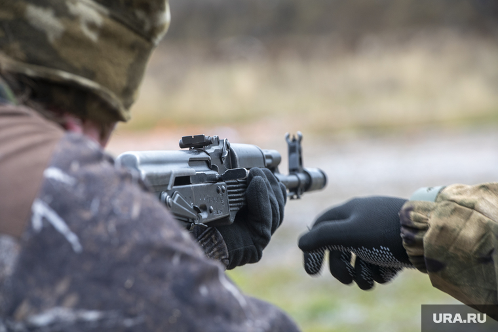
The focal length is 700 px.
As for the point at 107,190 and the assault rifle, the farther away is the assault rifle.
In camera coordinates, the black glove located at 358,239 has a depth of 109.8 centimetres.
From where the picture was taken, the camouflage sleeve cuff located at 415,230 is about 102.5 centimetres away.
